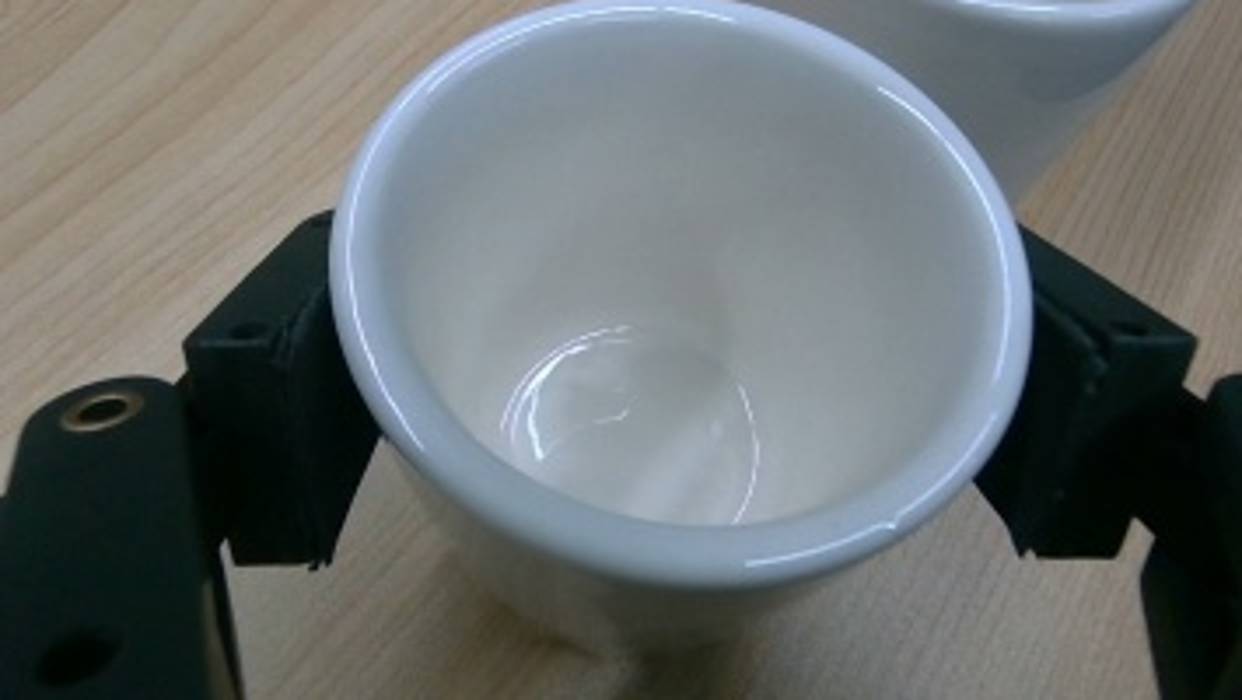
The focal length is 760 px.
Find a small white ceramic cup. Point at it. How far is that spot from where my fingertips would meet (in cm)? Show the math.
Where the fingertips would meet: pixel (635, 247), depth: about 10.8 cm
Small white ceramic cup: pixel (680, 274), depth: about 11.2 cm
Forward = object depth - fingertip depth = 11.2 - 10.8 = 0.4 cm
Right of the fingertips: about 0.7 cm
Down from the fingertips: about 0.4 cm
Distance = sqrt(forward^2 + right^2 + down^2) = sqrt(0.4^2 + 0.7^2 + 0.4^2) = 0.9 cm
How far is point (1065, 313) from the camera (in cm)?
7.9
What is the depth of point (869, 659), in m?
0.12
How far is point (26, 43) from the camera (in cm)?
17.5
